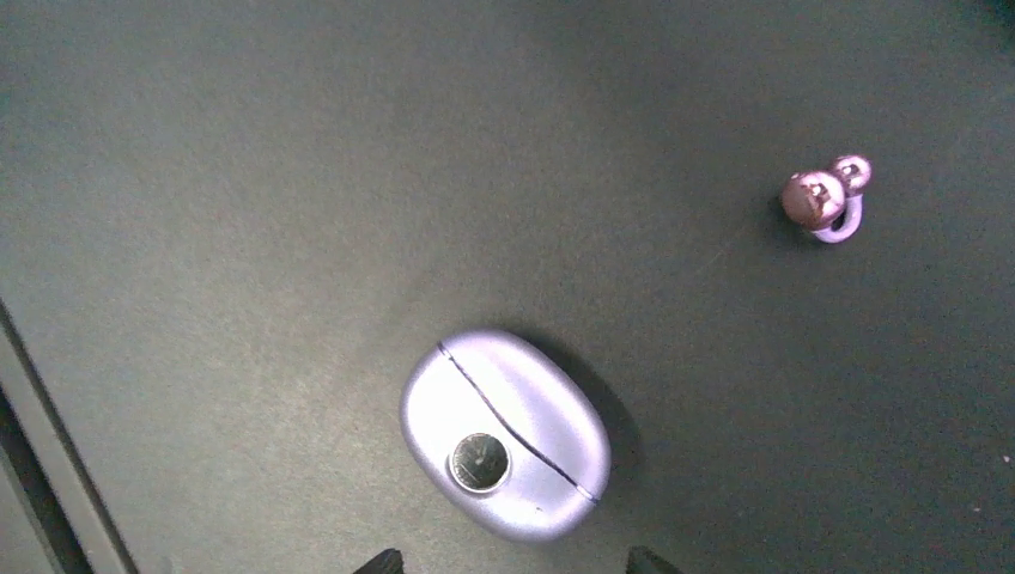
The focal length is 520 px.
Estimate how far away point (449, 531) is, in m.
0.158
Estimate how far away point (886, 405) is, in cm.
16.0
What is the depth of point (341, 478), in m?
0.161
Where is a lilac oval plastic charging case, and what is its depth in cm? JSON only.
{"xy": [502, 425], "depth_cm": 13.7}
